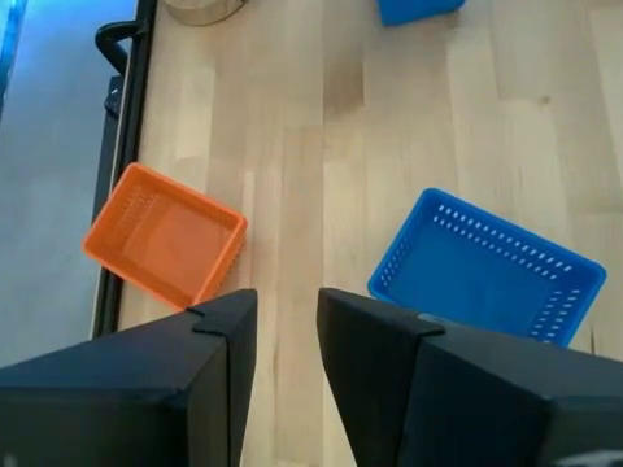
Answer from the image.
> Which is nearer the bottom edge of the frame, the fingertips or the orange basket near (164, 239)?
The fingertips are closer to the bottom edge than the orange basket near (164, 239).
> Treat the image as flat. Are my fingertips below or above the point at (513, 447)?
The fingertips appear above the point at (513, 447) in the image.
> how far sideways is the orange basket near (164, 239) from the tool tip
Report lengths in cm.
It's 11 centimetres left.
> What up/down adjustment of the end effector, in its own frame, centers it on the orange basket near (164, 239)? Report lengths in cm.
The gripper should go 12 centimetres down.
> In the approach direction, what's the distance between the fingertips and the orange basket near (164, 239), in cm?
Looks like 37 centimetres.
